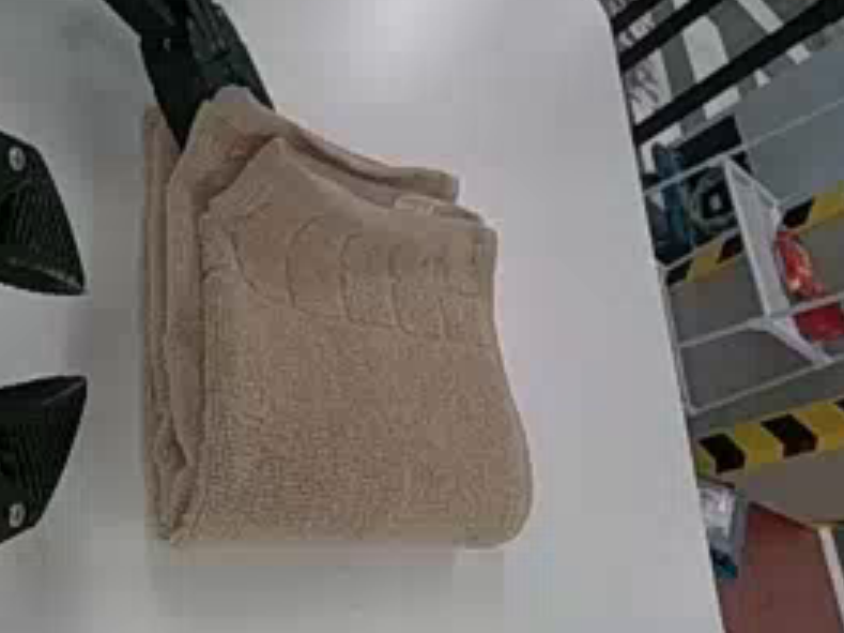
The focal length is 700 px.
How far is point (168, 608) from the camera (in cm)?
25.3
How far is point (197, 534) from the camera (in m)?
0.25
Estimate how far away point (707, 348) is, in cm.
211.4
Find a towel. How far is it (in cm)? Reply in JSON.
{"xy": [338, 432], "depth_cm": 27.9}
